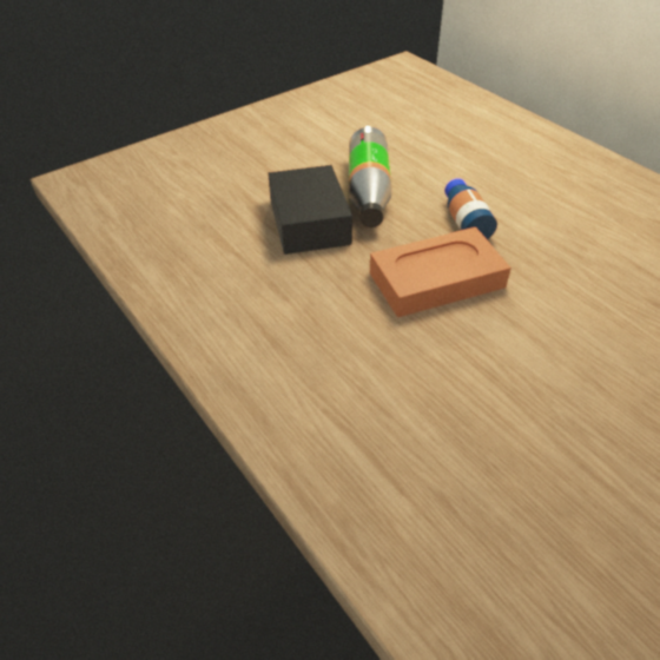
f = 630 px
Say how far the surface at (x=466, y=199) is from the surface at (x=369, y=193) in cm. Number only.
12
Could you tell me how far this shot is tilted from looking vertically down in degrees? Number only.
44
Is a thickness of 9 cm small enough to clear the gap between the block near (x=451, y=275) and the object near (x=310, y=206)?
No
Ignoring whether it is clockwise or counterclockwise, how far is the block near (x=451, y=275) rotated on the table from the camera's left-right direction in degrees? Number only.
20
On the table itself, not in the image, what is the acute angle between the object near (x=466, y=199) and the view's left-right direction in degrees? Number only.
78
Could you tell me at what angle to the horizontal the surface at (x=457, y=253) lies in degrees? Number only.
0
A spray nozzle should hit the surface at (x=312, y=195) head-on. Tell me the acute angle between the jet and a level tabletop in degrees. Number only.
90
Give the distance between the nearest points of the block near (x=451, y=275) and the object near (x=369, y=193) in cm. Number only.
6
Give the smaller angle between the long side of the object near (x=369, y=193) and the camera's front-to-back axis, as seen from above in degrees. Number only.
2
